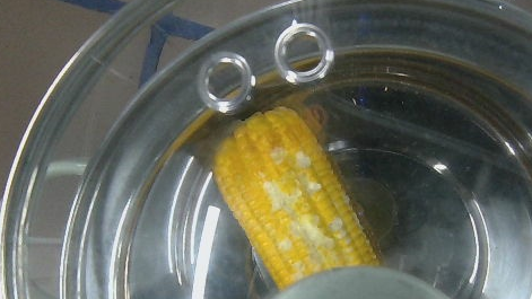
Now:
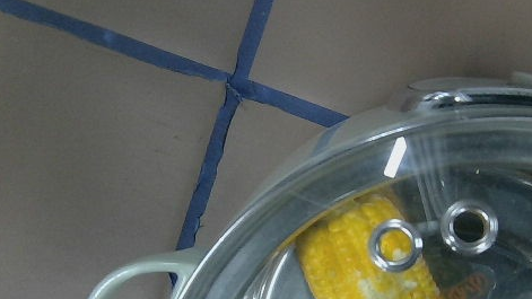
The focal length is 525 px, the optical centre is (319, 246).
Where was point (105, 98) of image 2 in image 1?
[36, 43]
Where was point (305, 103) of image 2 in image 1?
hidden
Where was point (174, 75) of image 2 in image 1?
[100, 14]
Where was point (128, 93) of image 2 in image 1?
[57, 35]
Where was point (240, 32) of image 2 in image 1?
out of view
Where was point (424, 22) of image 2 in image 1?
out of view
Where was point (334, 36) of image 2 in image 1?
out of view
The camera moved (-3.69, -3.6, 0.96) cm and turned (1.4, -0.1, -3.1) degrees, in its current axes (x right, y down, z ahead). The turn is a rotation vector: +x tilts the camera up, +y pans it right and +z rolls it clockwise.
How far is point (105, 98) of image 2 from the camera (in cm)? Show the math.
Match in image 1: (36, 43)
Lens distortion: small
Corrected for the turn = (36, 43) rotated by (-1.4, 0.1, 3.1) degrees = (51, 43)
Shift in y = 43 - 98 = -55 px
Pixels from centre = 43 - 246 = -203 px
Depth = (focal length · move down - pixels from centre · move ahead) / shift = (525 · (-3.6) - (-203) · 0.96) / (-55) = (-1890 - (-194.88)) / (-55) = -1695.12 / (-55) = 30.8 cm
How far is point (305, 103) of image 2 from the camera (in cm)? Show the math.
Match in image 1: hidden, so can't triangulate
Depth by eye ≈ 29.5 cm
